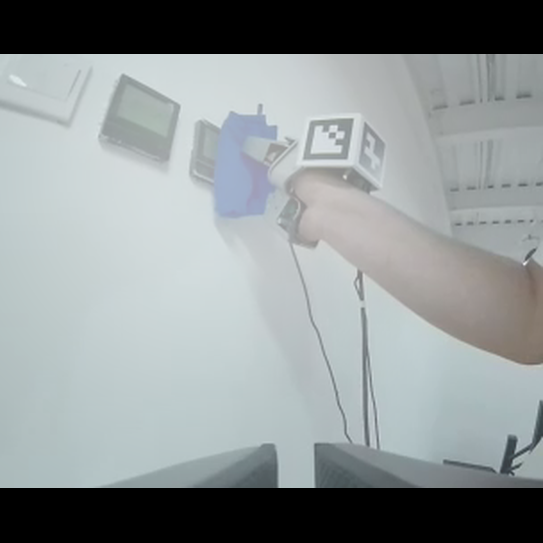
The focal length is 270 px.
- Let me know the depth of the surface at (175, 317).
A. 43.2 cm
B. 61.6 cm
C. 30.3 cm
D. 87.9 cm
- C
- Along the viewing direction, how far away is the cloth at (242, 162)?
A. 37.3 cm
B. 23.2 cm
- A
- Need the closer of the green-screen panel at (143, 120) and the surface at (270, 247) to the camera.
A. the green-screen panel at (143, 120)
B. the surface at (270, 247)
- A
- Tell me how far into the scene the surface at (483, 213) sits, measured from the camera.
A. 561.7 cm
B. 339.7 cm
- B
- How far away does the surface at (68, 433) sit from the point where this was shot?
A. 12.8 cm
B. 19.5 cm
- B
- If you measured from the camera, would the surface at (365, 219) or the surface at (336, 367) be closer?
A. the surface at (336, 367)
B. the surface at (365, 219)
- B
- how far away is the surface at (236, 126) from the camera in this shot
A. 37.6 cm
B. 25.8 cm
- A
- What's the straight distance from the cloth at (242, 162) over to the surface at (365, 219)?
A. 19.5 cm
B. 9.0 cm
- A
